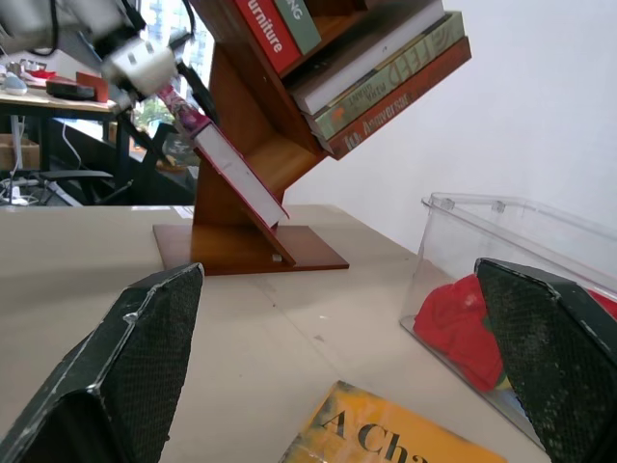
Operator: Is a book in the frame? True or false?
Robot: true
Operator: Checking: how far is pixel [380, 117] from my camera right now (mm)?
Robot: 520 mm
